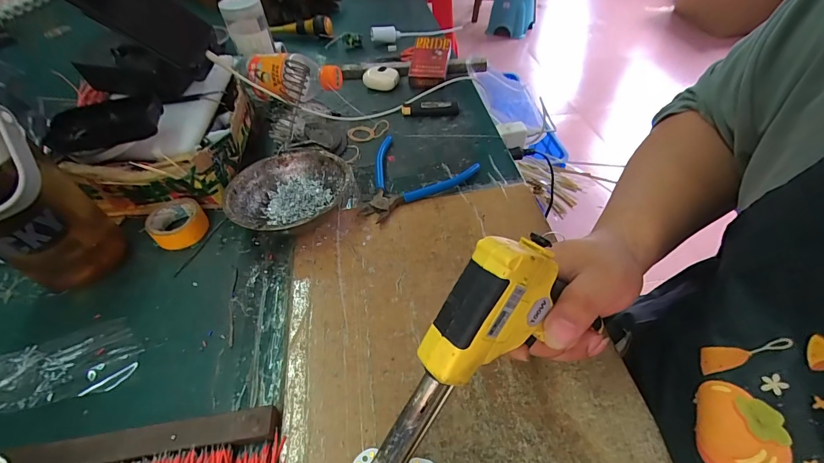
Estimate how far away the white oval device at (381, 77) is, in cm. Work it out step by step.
Opposite edges: (362, 79), (400, 79)
Real span across the line of sight ≈ 5.8 cm
Span in the image = 400 − 362 = 38 px
Focal length ≈ 370 px
Depth = focal length × real span / span in the image = 370 × 5.8 / 38 = 56.5 cm
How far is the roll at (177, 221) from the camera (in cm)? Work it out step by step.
Opposite edges: (153, 240), (201, 207)
Real span across the line of sight ≈ 6.2 cm
Span in the image = √((201 − 153)² + (240 − 207)²) = 58 px
Depth = focal length × real span / span in the image = 370 × 6.2 / 58 = 39.6 cm
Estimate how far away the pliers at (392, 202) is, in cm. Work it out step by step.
Opposite edges: (381, 142), (478, 172)
Real span across the line of sight ≈ 11.9 cm
Span in the image = √((478 − 381)² + (172 − 142)²) = 102 px
Depth = focal length × real span / span in the image = 370 × 11.9 / 102 = 43.2 cm
